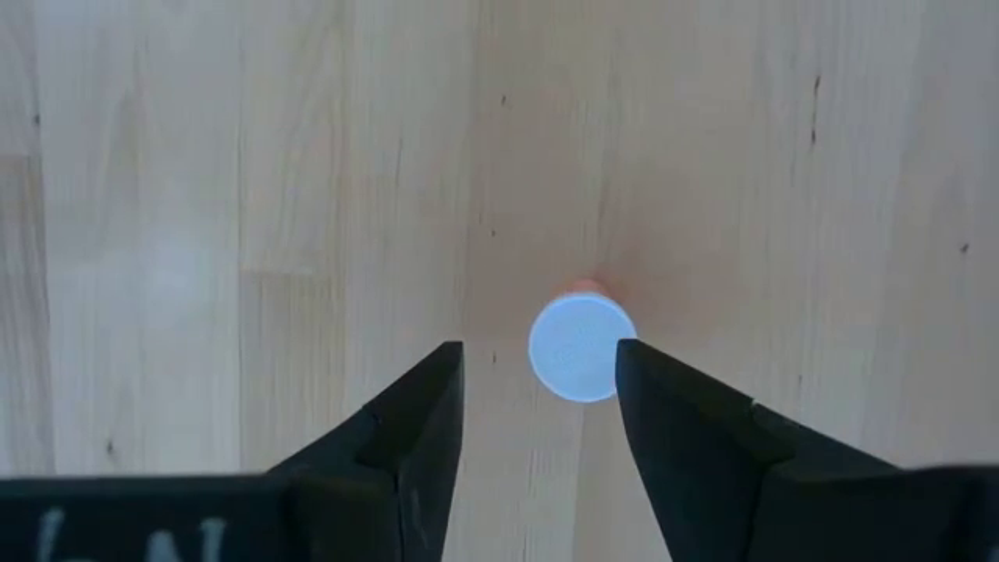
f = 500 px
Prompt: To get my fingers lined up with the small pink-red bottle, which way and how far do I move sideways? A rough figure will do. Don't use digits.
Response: Ten millimetres right.

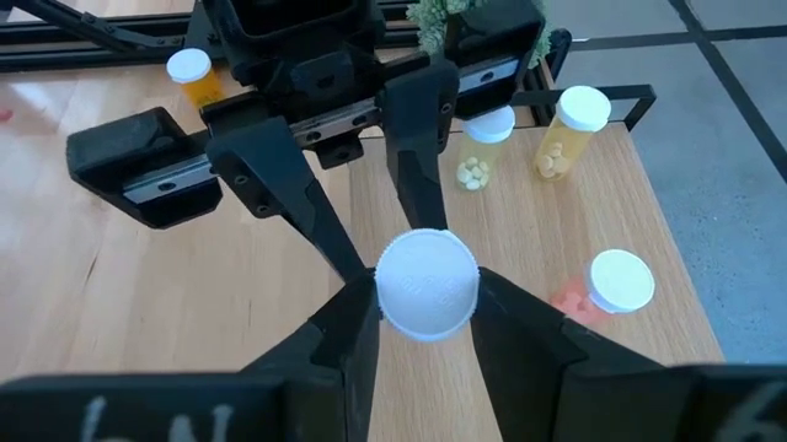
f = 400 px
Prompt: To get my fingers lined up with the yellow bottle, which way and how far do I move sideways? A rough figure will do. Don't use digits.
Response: Eighty-nine millimetres right.

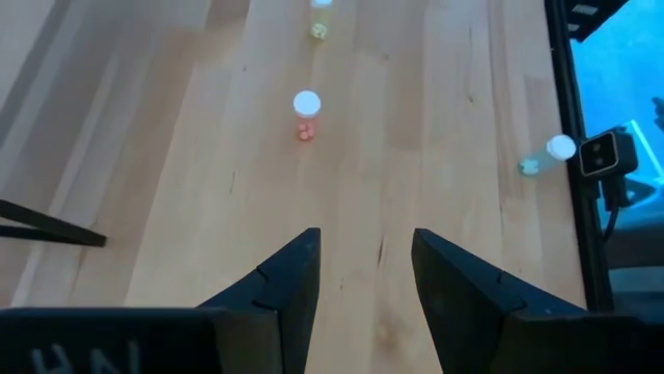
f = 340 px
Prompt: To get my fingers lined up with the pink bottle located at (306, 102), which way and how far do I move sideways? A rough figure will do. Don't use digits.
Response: Thirty-nine millimetres left.

